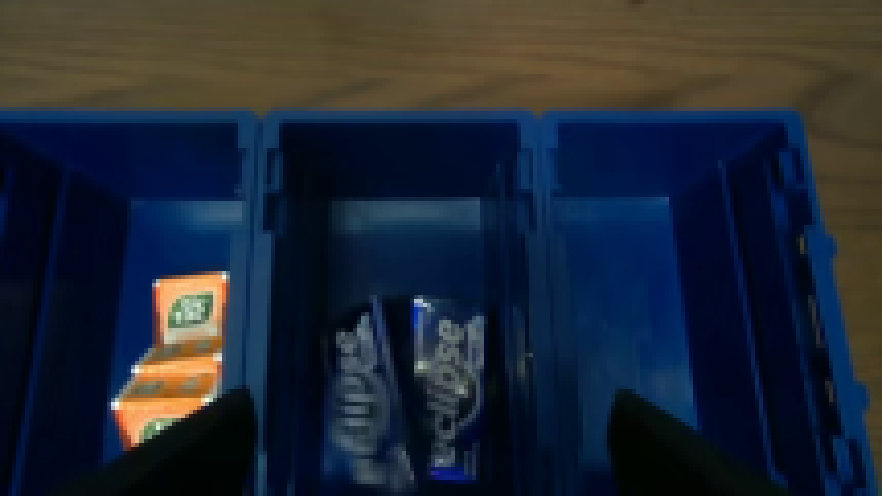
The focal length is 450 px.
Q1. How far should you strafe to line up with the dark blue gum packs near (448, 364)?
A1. Roughly 0.3cm to the right for the dark blue gum packs near (448, 364).

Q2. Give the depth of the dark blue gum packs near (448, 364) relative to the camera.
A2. That's 19.7cm.

